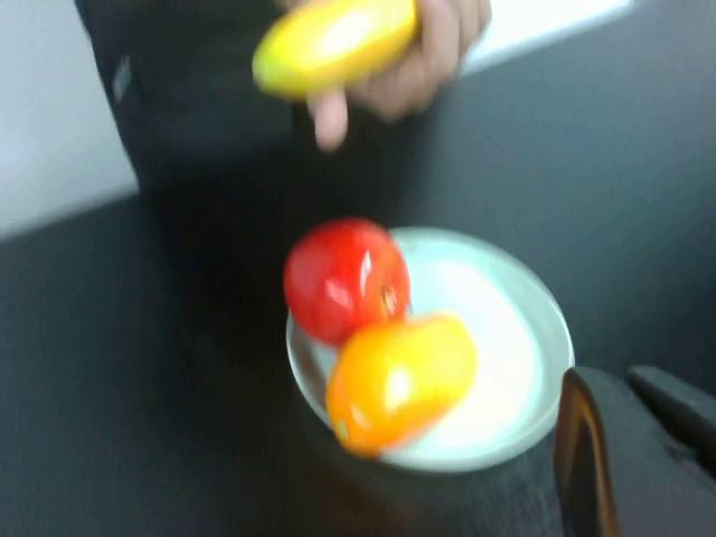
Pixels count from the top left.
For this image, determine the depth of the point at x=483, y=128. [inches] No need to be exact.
Depth: 25 in.
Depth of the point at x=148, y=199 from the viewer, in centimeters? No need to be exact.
It's 63 cm away.
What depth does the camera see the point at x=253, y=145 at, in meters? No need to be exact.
Estimated at 0.68 m.
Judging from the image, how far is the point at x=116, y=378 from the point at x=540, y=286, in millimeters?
I'd say 304 mm.
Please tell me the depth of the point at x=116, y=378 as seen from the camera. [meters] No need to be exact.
About 0.48 m.
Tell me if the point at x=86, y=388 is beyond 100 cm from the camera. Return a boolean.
False
